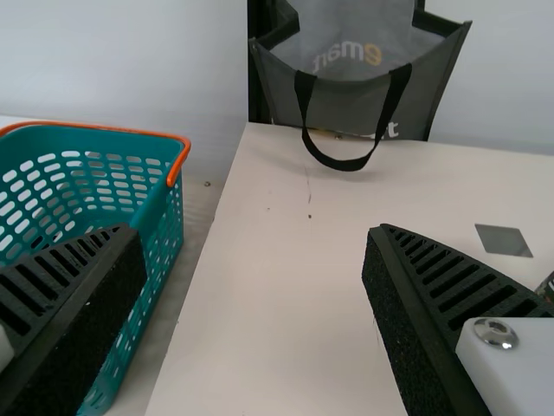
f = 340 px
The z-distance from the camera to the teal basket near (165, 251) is 49.0 cm.
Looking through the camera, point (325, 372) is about 31.8 cm away.
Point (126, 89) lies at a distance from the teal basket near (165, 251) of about 49.6 cm.
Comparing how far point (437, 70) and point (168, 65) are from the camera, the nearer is point (437, 70).
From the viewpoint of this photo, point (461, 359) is 6.6 cm away.
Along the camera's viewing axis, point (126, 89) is 79.5 cm out.
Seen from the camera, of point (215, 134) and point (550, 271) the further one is point (215, 134).
